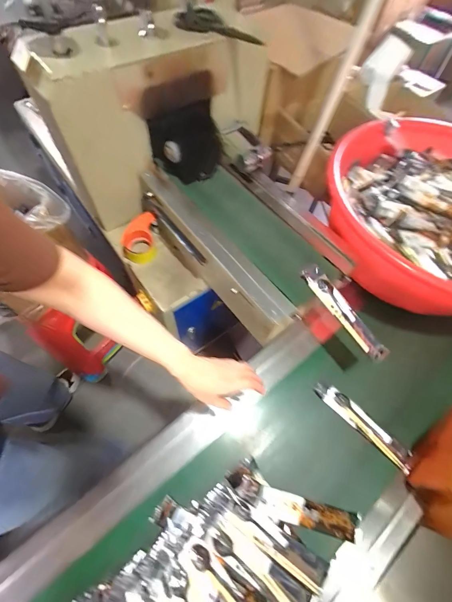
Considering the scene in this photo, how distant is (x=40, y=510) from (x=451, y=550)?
2.632 feet

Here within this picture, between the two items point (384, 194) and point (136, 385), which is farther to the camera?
point (136, 385)

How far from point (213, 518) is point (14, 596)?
34.1cm

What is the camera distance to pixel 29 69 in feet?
1.81

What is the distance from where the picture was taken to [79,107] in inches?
21.95

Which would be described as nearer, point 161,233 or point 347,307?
point 347,307

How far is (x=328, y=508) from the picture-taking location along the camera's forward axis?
531 mm

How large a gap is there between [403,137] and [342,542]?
1.09 meters

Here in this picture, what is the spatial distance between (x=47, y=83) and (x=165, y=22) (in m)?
0.35

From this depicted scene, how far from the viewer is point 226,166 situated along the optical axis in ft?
2.68

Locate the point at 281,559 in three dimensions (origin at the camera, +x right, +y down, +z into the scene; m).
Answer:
(0.100, 0.466, 0.495)

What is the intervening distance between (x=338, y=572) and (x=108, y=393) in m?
1.06

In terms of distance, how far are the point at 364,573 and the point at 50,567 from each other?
56.2 cm

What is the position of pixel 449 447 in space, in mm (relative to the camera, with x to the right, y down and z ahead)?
(456, 300, 562)

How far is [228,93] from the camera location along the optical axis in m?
0.76

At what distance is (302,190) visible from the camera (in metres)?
1.10

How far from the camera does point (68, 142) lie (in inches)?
23.88

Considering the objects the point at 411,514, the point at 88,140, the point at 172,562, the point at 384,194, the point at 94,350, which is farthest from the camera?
the point at 94,350

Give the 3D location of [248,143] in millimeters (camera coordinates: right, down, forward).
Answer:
(65, -461, 803)

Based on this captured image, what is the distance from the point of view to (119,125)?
2.092ft

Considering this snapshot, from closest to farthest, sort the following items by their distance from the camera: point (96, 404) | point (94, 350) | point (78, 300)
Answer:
point (78, 300), point (94, 350), point (96, 404)

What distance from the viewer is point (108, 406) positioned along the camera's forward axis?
124.0 cm
